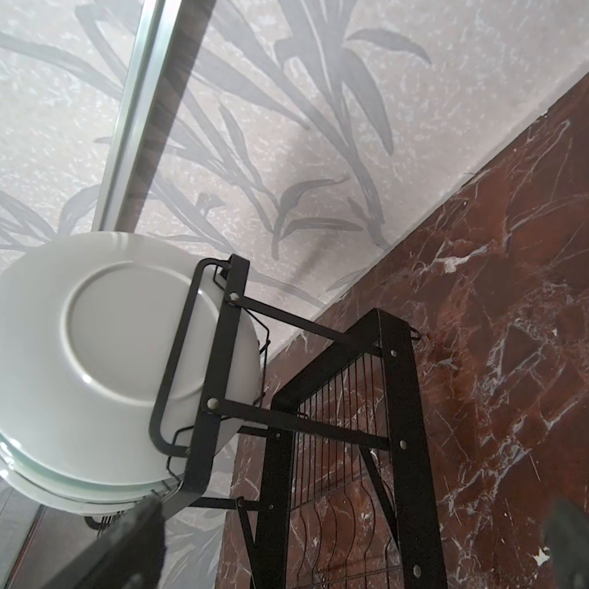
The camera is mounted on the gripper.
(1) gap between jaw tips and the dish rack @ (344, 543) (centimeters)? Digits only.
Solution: 44.7
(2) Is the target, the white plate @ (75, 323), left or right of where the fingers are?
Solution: left
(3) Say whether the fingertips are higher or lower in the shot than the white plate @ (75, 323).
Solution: lower
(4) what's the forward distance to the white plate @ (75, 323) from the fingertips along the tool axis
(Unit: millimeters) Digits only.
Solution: 161
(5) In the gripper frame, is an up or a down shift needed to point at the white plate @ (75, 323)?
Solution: down
